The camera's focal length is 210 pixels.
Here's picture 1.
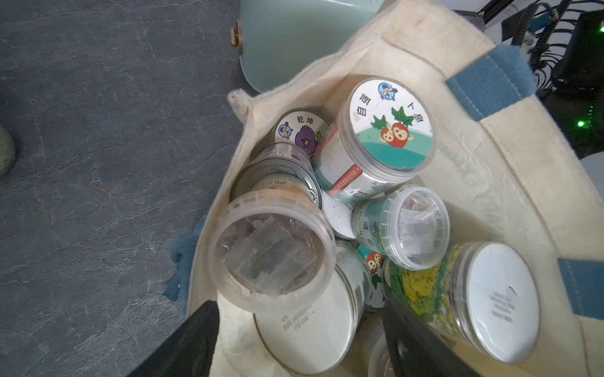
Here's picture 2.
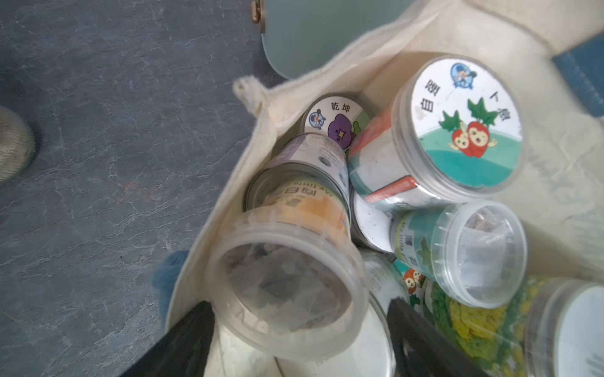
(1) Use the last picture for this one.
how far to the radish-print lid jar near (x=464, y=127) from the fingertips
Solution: Around 0.129 m to the radish-print lid jar near (x=464, y=127).
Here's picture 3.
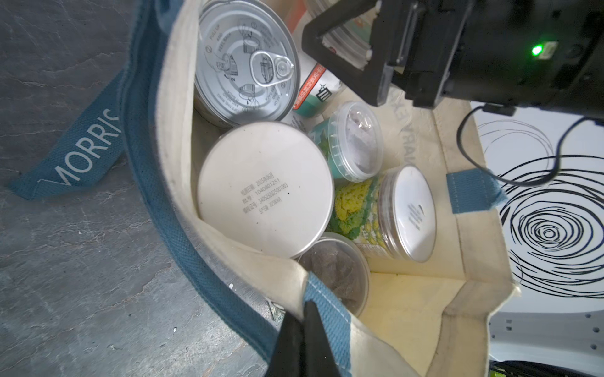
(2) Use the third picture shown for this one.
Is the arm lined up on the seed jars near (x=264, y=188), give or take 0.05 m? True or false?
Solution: true
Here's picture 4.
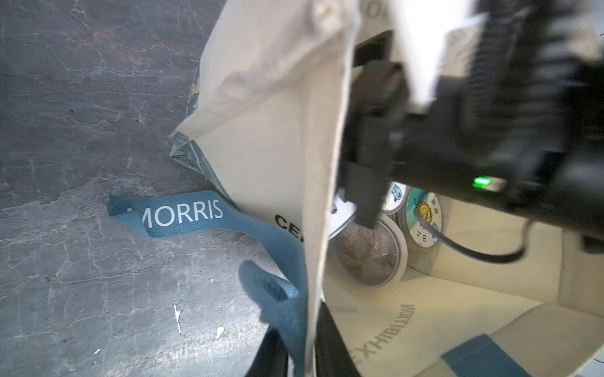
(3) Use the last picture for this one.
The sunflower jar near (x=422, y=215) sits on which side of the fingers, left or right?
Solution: I'd say right.
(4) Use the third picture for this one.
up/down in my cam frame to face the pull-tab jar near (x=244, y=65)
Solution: Shift up.
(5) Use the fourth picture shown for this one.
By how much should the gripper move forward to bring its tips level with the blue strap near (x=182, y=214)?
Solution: 0.116 m in the pointing direction.
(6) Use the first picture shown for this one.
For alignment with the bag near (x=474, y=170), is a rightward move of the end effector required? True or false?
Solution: true
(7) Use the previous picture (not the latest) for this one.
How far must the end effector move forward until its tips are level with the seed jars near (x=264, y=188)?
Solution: 0.052 m forward.
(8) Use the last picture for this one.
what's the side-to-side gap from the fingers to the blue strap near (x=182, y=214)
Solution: 0.117 m left or so.
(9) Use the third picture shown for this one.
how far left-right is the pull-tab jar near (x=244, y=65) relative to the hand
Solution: Maybe 0.038 m left.
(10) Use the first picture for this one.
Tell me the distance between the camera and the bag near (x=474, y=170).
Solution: Depth: 0.196 m.
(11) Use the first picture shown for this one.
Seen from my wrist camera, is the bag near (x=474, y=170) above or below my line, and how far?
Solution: Roughly 0.016 m up.
